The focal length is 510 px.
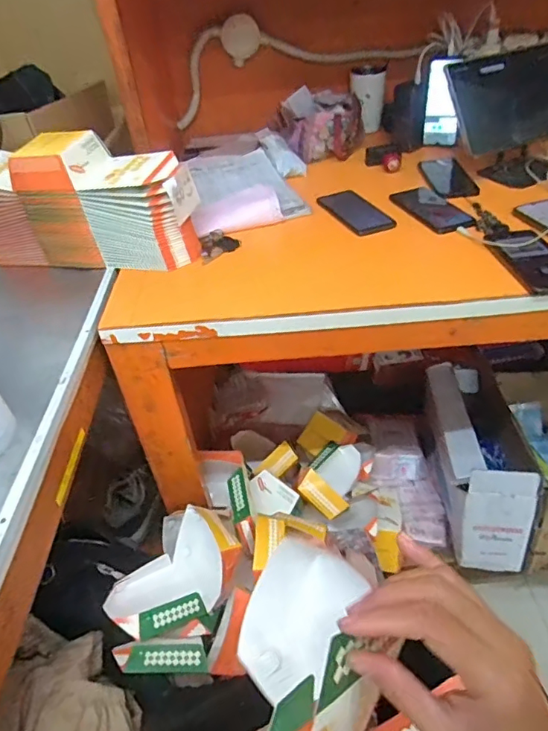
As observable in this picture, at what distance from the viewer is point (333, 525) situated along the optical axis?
3.472 ft

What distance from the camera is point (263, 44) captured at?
1.125 metres

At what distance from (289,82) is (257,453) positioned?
876 mm

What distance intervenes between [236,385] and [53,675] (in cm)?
96.5

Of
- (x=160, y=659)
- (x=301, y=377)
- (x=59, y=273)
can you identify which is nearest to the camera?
(x=160, y=659)

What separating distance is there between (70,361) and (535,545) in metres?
0.931

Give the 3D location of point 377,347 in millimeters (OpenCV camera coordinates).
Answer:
(152, -27, 746)

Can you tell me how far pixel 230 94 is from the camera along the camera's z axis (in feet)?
3.900

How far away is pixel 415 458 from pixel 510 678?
1.044 metres

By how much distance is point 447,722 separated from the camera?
0.784ft

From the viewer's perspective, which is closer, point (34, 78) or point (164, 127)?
point (34, 78)

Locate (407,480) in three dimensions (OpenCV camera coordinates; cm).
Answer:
(32.5, 28.0, 123.8)

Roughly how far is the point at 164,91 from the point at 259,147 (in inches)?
9.79

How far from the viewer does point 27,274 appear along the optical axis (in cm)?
85.4

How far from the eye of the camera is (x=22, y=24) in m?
0.992

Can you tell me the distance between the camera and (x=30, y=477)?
1.670ft

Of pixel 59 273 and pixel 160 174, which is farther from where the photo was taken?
pixel 59 273

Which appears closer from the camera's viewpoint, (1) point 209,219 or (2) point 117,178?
(2) point 117,178

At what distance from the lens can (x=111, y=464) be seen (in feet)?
4.226

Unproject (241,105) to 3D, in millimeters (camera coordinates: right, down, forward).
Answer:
(-77, -617, 1208)

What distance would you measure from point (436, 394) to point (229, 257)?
64.9 centimetres

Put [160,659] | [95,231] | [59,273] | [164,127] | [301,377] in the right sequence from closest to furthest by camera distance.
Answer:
1. [160,659]
2. [95,231]
3. [59,273]
4. [164,127]
5. [301,377]

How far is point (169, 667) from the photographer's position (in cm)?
67.0
